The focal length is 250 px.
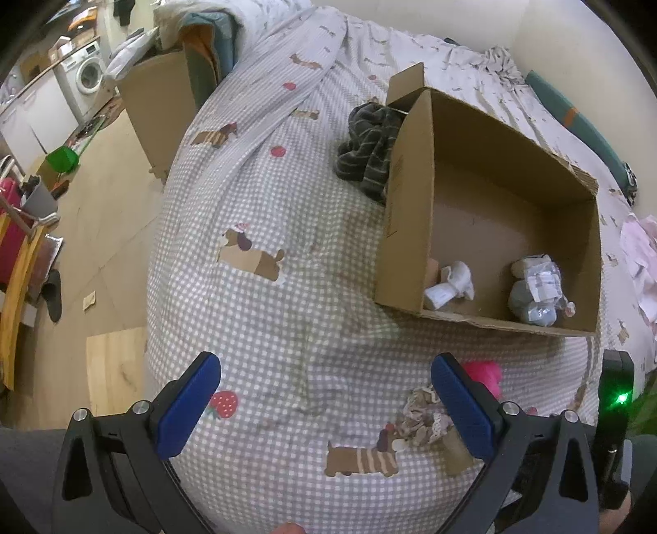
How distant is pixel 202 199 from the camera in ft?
0.857

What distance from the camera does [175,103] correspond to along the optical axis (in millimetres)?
411

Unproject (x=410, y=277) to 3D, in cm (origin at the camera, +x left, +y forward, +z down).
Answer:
(-5.7, 16.5, -0.1)

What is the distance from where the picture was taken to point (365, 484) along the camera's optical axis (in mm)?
150

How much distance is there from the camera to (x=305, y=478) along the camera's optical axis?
152 millimetres

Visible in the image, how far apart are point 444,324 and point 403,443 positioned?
118mm

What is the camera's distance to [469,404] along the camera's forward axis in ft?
0.226

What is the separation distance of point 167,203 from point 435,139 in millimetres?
345

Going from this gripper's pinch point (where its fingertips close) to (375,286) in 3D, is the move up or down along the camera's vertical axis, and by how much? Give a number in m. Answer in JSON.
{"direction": "up", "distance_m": 0.029}

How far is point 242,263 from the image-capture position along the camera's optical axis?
0.230 m

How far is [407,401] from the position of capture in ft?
0.656

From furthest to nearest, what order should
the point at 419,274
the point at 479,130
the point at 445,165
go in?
the point at 445,165 > the point at 479,130 > the point at 419,274

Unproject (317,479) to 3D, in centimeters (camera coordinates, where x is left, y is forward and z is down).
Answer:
(0.7, 15.2, 15.6)

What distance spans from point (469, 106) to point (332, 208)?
182 mm

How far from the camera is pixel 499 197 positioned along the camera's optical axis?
264mm

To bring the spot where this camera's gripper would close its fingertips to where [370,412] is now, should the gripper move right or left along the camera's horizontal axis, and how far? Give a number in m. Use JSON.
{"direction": "right", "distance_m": 0.038}

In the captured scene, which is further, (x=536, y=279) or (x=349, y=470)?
(x=536, y=279)

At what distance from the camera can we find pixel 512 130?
15.9 cm

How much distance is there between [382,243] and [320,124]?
23.7 centimetres

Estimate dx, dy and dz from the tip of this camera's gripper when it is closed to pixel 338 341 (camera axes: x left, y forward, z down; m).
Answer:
(-0.011, 0.065, 0.014)

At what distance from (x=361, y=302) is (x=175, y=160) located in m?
0.371

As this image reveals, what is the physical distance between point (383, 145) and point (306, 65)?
1.057 feet

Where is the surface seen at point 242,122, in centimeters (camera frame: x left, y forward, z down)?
(12.6, 31.4, -23.7)

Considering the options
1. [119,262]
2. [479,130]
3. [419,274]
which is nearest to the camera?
[419,274]

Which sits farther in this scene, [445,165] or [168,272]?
[445,165]

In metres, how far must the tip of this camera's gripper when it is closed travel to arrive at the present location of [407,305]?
0.064

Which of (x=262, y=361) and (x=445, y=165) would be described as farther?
(x=445, y=165)
